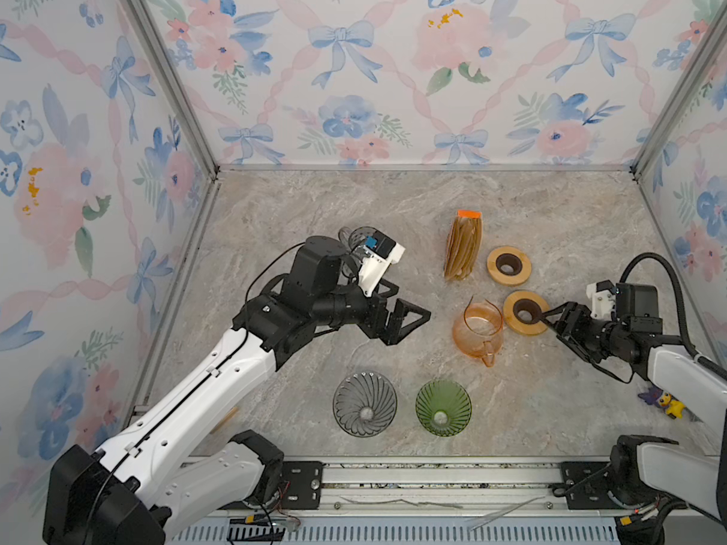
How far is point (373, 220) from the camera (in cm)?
113.4
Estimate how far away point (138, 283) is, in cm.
93.9
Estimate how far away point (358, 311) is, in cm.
65.0
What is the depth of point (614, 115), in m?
1.162
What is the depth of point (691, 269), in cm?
107.5
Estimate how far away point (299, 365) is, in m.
0.893
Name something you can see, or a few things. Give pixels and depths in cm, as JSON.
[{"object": "green glass dripper", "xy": [442, 408], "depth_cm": 82.7}, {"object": "orange glass carafe", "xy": [474, 336], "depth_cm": 95.2}, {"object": "grey glass dripper", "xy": [366, 404], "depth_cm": 82.3}, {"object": "aluminium mounting rail", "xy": [312, 490], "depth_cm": 75.0}]
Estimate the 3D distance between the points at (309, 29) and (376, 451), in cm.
86.5
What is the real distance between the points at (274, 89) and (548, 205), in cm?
75.6
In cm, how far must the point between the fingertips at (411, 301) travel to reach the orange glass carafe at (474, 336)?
28.1
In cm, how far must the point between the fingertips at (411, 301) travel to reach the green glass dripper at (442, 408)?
24.1
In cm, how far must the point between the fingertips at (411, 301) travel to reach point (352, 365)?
24.9
